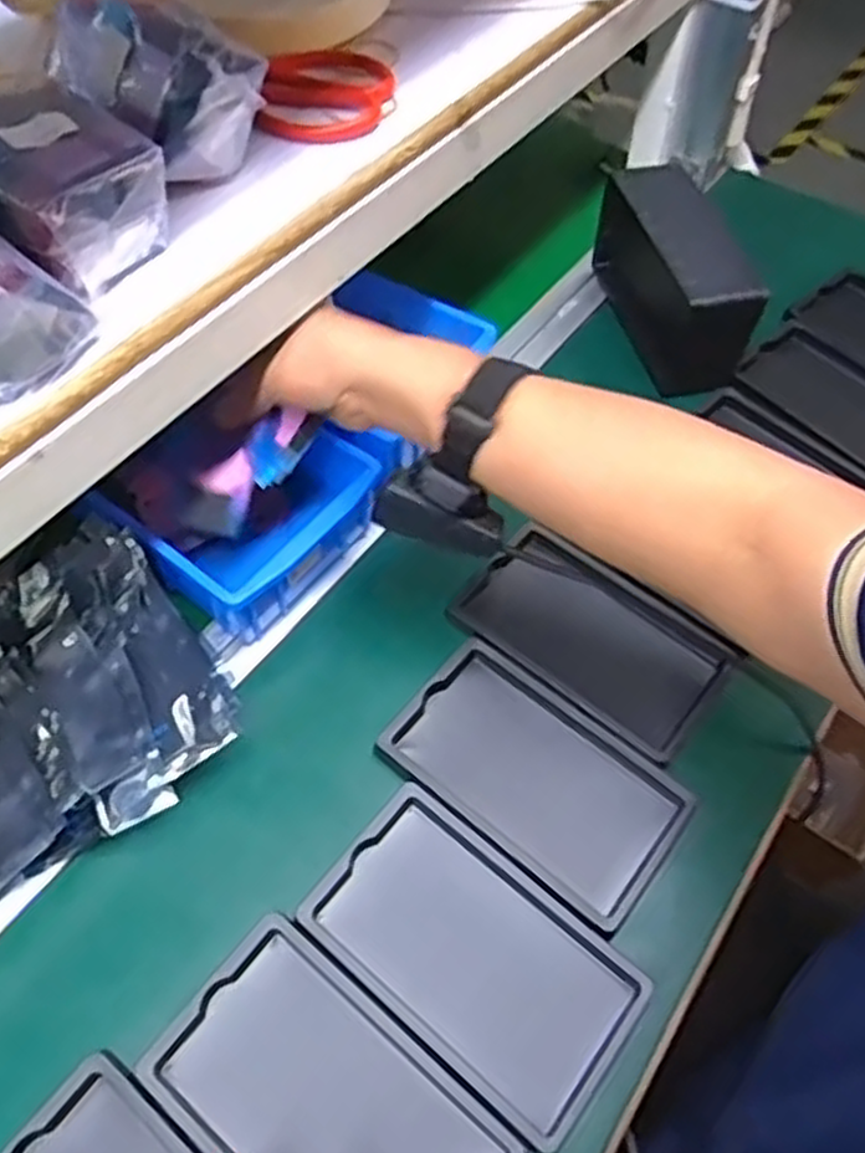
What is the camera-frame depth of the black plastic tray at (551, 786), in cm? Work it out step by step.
Edge pixels: (423, 692), (654, 872)
Actual size parallel to the image plane ≈ 16.5 cm
Apparent size = √((654 − 423)² + (872 − 692)²) = 293 px
Focal length ≈ 900 px
Distance = focal length × actual size / apparent size = 900 × 16.5 / 293 = 50.7 cm
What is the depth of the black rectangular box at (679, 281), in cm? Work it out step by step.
Edge pixels: (616, 172), (731, 381)
Actual size parallel to the image plane ≈ 18.2 cm
Apparent size = √((731 − 616)² + (381 − 172)²) = 239 px
Distance = focal length × actual size / apparent size = 900 × 18.2 / 239 = 68.5 cm
